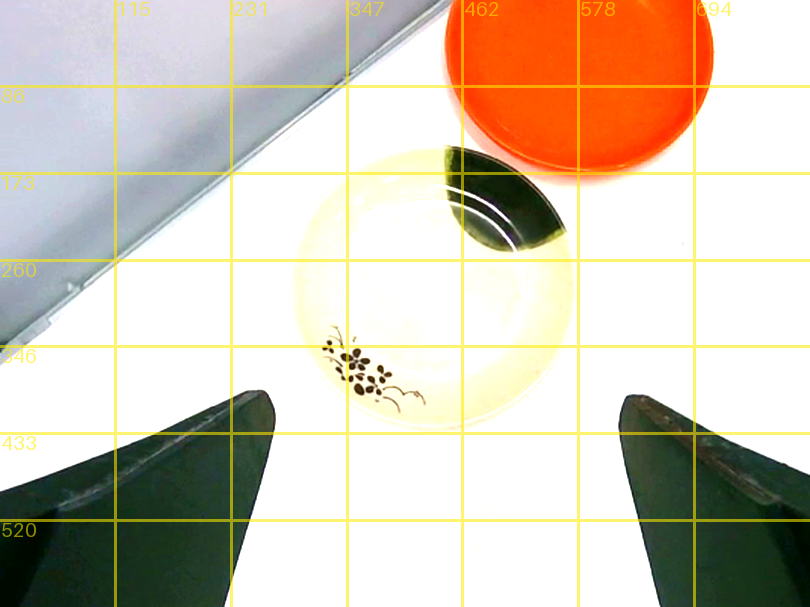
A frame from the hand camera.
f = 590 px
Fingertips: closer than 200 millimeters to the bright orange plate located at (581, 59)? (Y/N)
N
